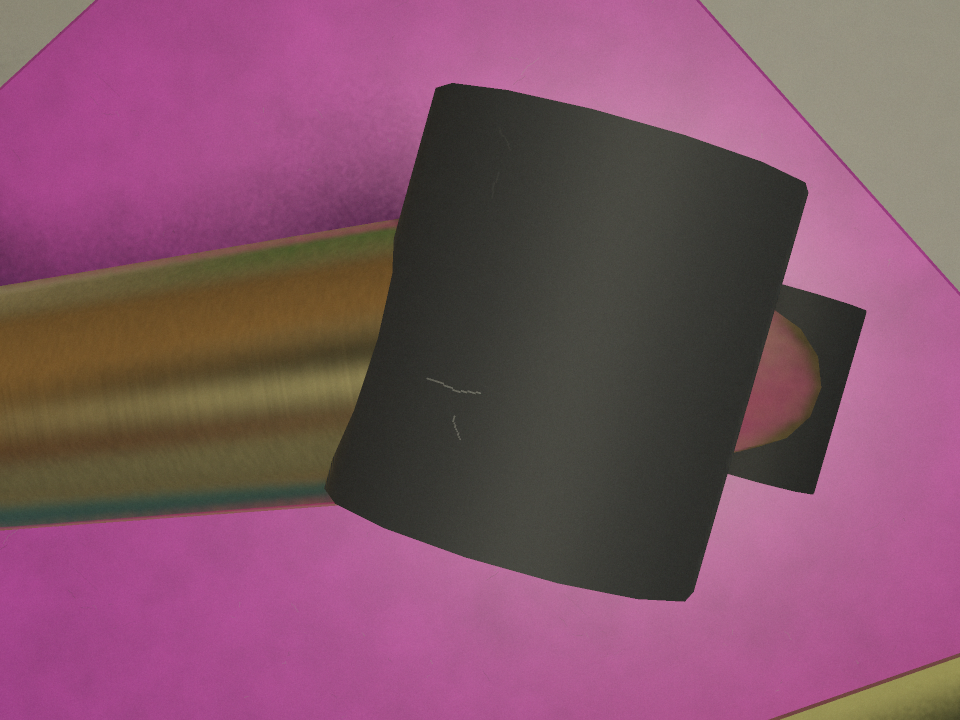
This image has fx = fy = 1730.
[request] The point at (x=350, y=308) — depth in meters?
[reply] 0.362 m
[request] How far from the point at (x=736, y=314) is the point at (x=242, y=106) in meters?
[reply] 0.693 m
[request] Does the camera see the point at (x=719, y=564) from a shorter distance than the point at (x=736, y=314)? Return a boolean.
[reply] false
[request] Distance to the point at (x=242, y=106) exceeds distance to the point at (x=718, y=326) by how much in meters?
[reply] 0.657 m
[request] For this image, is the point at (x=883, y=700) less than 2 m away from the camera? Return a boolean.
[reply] true
